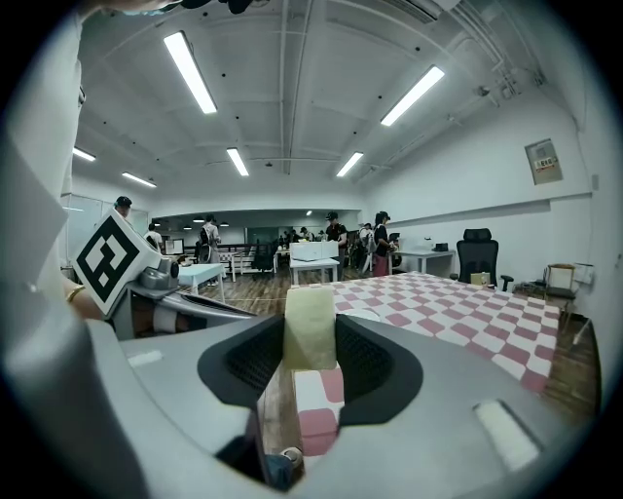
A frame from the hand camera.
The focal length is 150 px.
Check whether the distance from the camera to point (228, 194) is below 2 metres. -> nope
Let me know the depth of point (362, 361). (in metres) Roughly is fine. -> 0.06
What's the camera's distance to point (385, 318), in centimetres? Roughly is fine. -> 46
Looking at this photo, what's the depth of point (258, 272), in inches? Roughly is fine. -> 188
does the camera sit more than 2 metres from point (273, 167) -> yep
